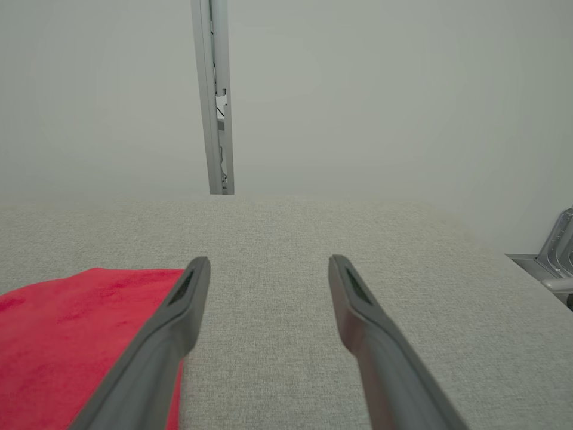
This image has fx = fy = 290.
How far is the spot at pixel <474, 94> from where the picture was taken? Answer: Somewhere near 73.3 centimeters.
How much more distant than the spot at pixel <302, 386> is the spot at pixel <393, 30>? Answer: Depth difference is 47.8 centimeters.
Is it the case that the spot at pixel <445, 38> is closer to the camera than the spot at pixel <555, 253>? True or false? Answer: true
What is the depth value of the spot at pixel <242, 178>? Answer: It's about 80.5 centimeters away.
Depth of the spot at pixel <102, 177> from the viewer? Answer: Roughly 75.9 centimeters.
